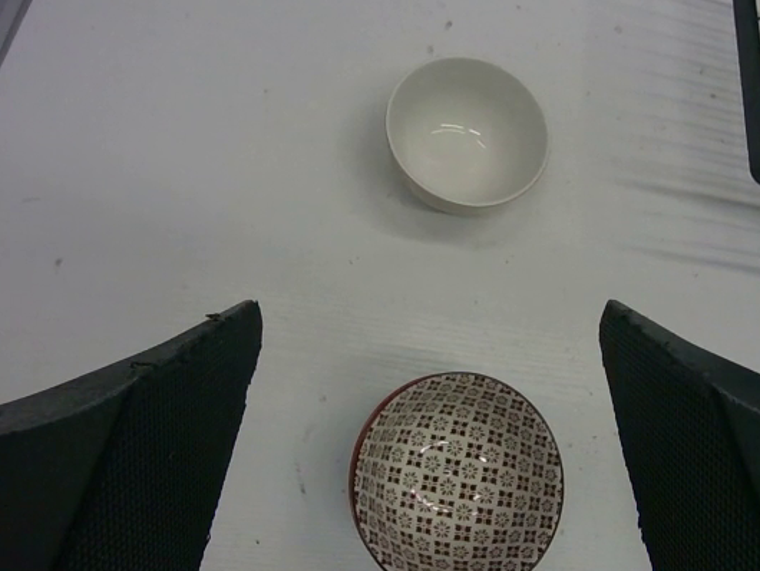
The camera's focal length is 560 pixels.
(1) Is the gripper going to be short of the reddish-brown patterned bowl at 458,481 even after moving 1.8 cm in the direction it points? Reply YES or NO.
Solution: YES
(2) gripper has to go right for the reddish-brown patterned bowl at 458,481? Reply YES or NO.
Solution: YES
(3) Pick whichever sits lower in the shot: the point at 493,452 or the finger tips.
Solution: the point at 493,452
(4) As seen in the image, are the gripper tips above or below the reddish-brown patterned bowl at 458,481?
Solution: above
